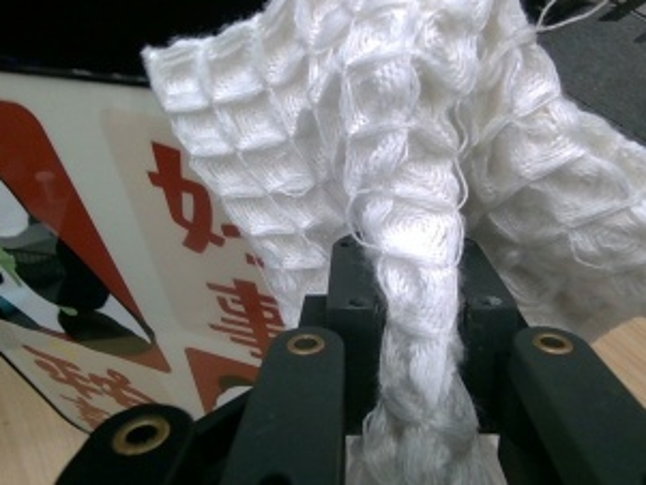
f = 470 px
What's the range from the camera to the cloth located at 426,127? Answer: 0.079 m
is pixel 18,230 behind pixel 385,144 depth-wise Answer: Yes
With pixel 312,127 as zero, what's the depth of pixel 9,282? Answer: 0.140 m
Which is closer: pixel 359,314, pixel 578,406? Answer: Pixel 578,406
Please report the distance between the lens and pixel 295,335. Answer: 0.072 m
